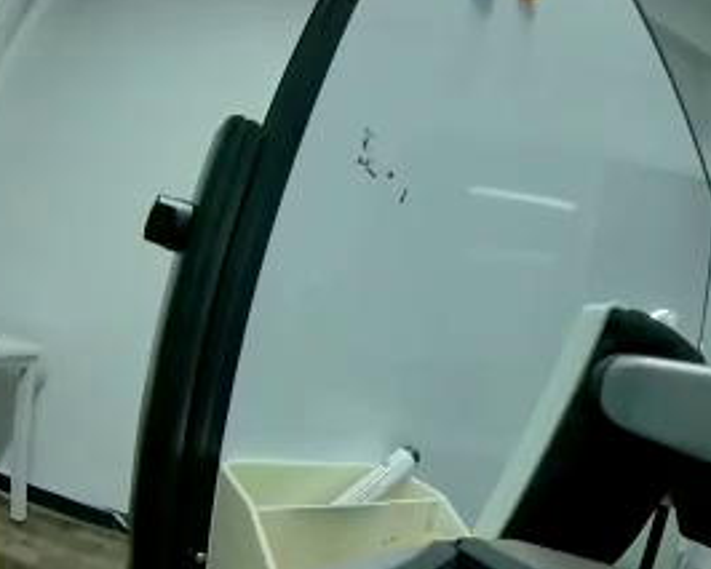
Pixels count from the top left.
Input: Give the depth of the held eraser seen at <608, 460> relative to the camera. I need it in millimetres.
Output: 106 mm
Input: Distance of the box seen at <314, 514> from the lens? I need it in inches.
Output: 6.7 in
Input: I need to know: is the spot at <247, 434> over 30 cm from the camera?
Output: Nope
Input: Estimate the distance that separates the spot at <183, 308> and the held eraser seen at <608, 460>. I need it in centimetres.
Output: 18.2 cm
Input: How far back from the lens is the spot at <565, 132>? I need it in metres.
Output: 0.379 m
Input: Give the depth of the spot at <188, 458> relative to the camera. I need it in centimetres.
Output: 18.2 cm
